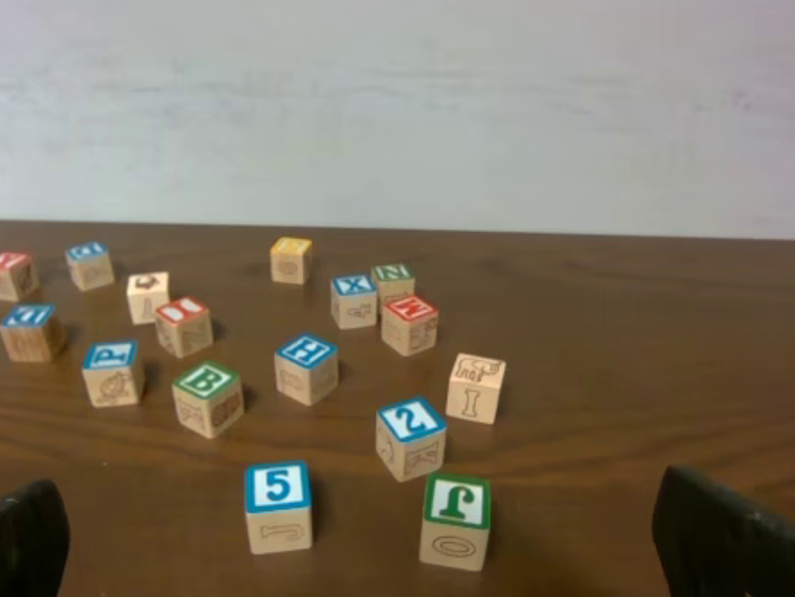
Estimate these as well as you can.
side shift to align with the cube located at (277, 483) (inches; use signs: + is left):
1.4
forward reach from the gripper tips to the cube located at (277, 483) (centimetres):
14.7
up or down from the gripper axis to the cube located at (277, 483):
down
